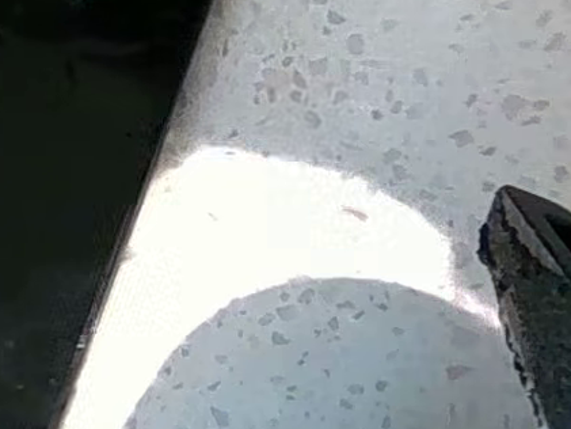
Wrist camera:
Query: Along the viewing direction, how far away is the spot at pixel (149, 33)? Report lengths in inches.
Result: Approx. 7.0 in
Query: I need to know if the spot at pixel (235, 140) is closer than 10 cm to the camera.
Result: No
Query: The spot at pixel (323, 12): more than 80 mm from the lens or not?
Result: Yes
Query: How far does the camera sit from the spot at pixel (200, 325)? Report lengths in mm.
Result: Approx. 188 mm
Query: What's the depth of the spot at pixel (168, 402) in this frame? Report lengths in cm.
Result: Approx. 19.2 cm
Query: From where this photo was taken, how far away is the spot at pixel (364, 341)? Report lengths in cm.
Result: Approx. 18.2 cm
